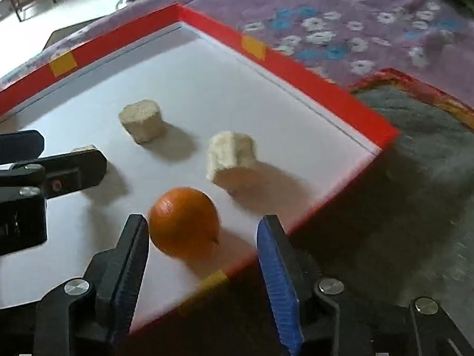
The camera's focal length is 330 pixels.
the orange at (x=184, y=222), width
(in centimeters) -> Approximately 4 cm.
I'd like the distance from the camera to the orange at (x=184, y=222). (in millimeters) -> Around 141 mm.
